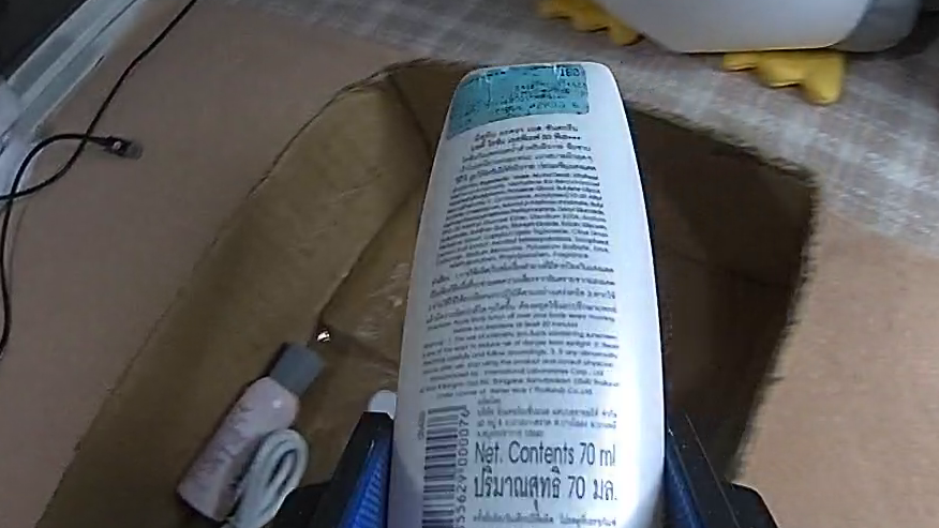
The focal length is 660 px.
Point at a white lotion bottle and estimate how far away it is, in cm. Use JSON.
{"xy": [526, 431], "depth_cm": 9.8}
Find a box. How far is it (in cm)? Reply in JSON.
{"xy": [312, 256], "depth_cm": 23.8}
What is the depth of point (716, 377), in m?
0.202
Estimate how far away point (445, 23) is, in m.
0.346
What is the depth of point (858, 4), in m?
0.230
